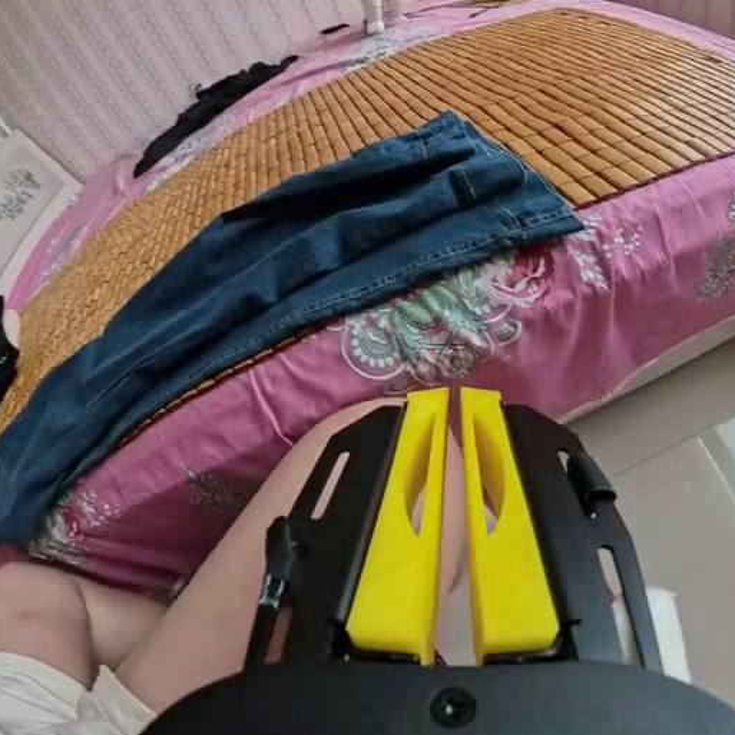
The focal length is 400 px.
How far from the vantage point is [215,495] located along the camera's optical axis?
48.3 centimetres

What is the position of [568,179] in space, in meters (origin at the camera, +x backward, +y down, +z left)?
(-0.391, -0.220, -0.220)

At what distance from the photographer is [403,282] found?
1.294 feet

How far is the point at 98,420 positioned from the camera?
0.48 meters

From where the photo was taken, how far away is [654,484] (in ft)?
2.13

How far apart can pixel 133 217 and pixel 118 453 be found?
0.83 m

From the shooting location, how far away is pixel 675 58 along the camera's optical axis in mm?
484

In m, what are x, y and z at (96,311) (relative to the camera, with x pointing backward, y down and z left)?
(-0.769, -0.122, 0.585)

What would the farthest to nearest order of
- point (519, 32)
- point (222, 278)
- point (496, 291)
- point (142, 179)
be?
1. point (142, 179)
2. point (519, 32)
3. point (222, 278)
4. point (496, 291)

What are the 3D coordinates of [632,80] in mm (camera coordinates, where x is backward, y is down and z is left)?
(-474, -499, -414)

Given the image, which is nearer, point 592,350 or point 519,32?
point 592,350

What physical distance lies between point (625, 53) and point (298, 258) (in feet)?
2.53

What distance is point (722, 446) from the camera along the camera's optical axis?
0.61 meters

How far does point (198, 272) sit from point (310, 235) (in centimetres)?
20.1

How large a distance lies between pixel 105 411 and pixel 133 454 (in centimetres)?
7.4

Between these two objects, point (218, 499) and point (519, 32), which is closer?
point (218, 499)

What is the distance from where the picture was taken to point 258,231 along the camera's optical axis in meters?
0.53

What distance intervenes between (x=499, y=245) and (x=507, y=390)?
0.16 metres

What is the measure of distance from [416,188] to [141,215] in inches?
35.54

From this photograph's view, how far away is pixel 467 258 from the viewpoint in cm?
37.8

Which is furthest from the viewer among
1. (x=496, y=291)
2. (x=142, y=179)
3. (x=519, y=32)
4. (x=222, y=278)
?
(x=142, y=179)

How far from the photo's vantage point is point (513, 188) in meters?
0.40
